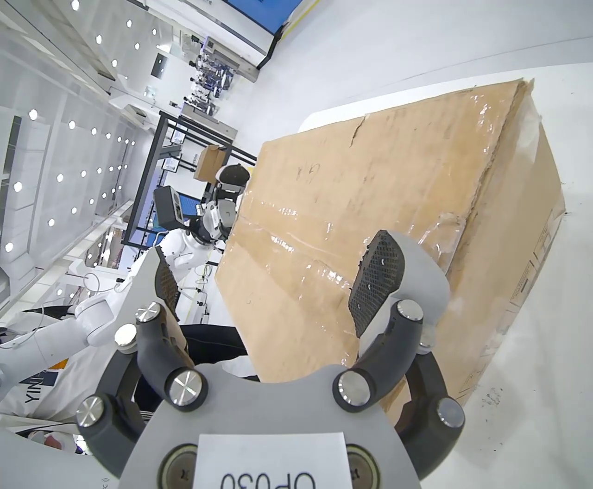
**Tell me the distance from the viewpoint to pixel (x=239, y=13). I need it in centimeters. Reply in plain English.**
From the lens, pixel (x=239, y=13) is about 333.2 cm away.

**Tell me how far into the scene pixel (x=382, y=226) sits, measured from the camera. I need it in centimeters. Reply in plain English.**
The distance between the camera and pixel (x=382, y=226) comes out to 11.3 cm.

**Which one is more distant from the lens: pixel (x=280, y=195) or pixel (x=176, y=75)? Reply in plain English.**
Given pixel (x=280, y=195) and pixel (x=176, y=75), the farther one from the lens is pixel (x=176, y=75).

